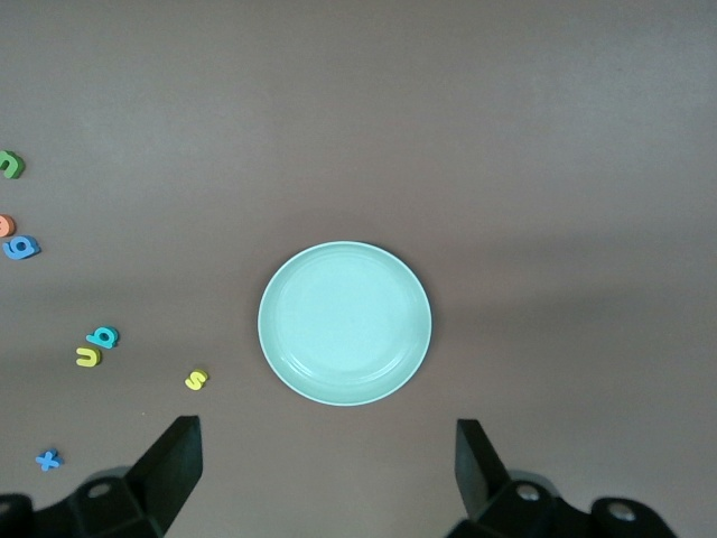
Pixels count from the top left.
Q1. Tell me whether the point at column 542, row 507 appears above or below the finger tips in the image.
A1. The point at column 542, row 507 appears below the finger tips in the image.

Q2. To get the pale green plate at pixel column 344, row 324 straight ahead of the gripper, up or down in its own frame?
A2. Go down.

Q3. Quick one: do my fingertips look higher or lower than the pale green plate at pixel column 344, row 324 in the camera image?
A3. In the camera image, the fingertips appear lower than the pale green plate at pixel column 344, row 324.

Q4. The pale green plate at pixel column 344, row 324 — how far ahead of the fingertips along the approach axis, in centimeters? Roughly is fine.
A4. 35 cm ahead.

